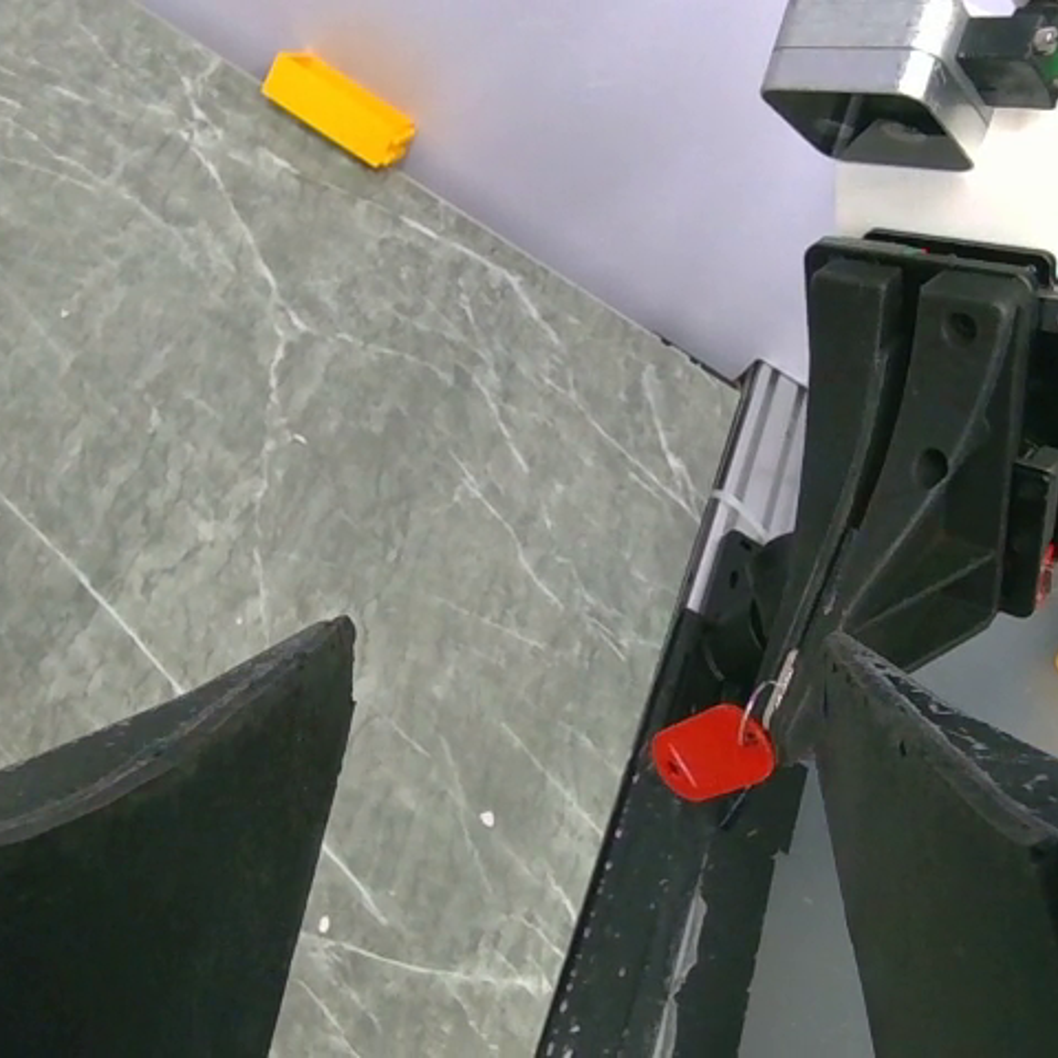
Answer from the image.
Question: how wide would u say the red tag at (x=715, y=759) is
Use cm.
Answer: ~2.3 centimeters

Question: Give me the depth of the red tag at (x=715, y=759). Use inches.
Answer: ~9.8 inches

